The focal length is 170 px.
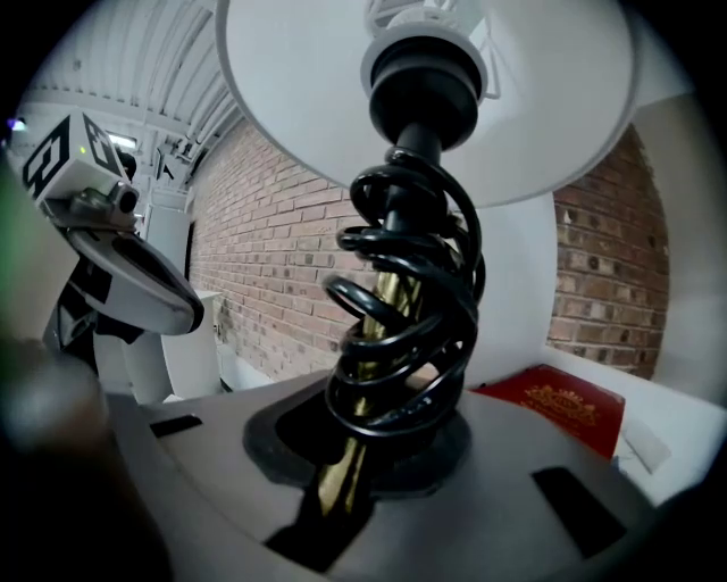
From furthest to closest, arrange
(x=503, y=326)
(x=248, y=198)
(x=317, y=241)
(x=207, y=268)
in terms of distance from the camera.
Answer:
(x=207, y=268) > (x=248, y=198) > (x=317, y=241) > (x=503, y=326)

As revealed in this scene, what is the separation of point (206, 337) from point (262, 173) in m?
1.02

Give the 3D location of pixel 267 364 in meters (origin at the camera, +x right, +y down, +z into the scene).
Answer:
(-0.483, 0.383, 0.754)

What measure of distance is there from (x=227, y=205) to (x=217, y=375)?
1215 mm

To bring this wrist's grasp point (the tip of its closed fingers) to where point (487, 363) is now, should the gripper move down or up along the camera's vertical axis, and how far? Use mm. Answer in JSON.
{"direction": "down", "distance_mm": 47}

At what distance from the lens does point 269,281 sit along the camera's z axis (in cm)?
72.1

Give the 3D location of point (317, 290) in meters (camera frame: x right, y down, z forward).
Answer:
(-0.165, 0.009, 0.596)

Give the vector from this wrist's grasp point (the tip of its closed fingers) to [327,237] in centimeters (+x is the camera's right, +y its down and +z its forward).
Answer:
(-11.9, -22.9, 46.8)

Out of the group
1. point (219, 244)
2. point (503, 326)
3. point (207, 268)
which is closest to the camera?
point (503, 326)

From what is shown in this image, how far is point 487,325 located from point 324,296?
0.49 metres

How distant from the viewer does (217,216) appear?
42.62 inches

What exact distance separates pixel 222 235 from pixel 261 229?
584 millimetres

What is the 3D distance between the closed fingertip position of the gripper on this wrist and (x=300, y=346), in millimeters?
615

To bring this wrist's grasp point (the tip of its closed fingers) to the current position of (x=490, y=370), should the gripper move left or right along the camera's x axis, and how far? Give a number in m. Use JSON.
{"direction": "right", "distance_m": 0.179}

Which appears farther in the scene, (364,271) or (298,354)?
(298,354)

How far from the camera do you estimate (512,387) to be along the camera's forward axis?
17.0 cm

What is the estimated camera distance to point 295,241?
644 millimetres

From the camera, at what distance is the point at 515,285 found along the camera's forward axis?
0.619 feet

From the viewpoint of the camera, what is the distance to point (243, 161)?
3.024ft

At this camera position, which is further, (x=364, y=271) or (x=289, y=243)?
(x=289, y=243)

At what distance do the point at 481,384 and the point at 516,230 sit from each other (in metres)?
0.22

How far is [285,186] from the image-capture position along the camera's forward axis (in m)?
0.68

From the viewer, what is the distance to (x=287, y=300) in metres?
0.67

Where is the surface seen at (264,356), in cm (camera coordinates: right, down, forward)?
(-50.5, 34.6, 76.5)

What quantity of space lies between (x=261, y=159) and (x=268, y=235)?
557 millimetres

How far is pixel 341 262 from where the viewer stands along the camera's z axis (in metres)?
0.55

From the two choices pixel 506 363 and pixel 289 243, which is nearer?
pixel 506 363
